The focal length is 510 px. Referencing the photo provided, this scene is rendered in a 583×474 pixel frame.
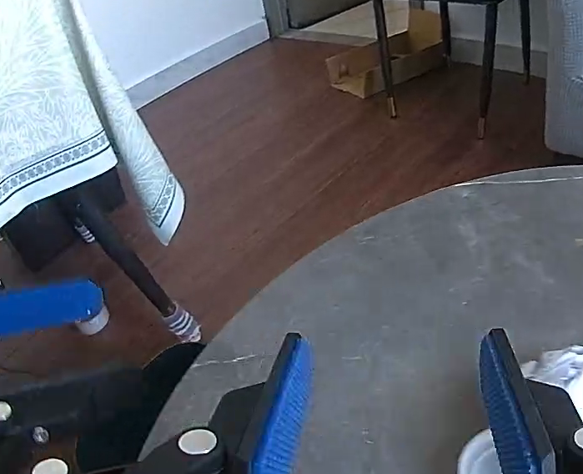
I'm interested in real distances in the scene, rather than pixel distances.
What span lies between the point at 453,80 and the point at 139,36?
123.5cm

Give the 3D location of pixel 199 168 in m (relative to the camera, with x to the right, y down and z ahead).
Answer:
(-0.271, -0.193, 1.472)

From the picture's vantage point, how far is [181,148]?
5.250 feet

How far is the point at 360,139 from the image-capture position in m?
1.407

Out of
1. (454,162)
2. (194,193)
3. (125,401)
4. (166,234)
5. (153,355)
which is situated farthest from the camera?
(194,193)

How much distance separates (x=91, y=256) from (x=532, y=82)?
4.670ft

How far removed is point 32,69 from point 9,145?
0.097 meters

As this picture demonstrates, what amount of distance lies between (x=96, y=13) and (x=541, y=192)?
187.9 centimetres

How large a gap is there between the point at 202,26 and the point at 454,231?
2.049 meters

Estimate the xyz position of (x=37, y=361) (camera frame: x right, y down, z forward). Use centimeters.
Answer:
(-57.3, 27.4, 101.3)

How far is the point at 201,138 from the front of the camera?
162.8 cm

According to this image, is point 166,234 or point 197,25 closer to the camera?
point 166,234

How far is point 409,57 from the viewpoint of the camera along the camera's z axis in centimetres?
159.2

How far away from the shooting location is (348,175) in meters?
1.280

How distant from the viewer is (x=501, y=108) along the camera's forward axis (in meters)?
1.389

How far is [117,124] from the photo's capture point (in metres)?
0.629

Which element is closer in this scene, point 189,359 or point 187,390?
point 187,390

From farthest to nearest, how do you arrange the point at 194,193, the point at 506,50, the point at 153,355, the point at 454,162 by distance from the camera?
the point at 506,50 > the point at 194,193 > the point at 454,162 > the point at 153,355

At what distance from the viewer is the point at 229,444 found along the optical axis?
83 millimetres

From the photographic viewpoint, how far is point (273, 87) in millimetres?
1837

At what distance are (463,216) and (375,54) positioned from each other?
1.561m

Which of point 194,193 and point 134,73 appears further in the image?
point 134,73

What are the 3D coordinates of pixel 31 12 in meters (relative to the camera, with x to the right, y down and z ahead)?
(-0.322, -0.253, 0.512)
